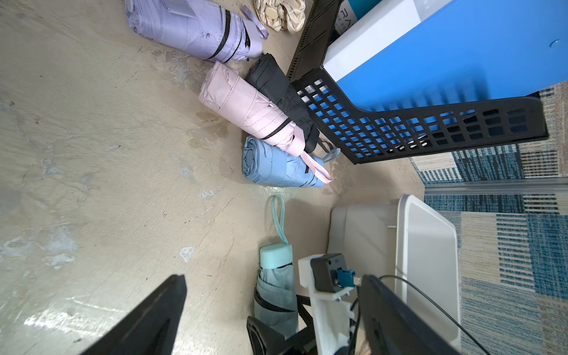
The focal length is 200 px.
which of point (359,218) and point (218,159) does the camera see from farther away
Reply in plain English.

Looks like point (359,218).

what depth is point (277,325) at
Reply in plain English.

I'd estimate 25.7 cm.

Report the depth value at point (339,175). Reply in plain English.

I'd say 43.9 cm.

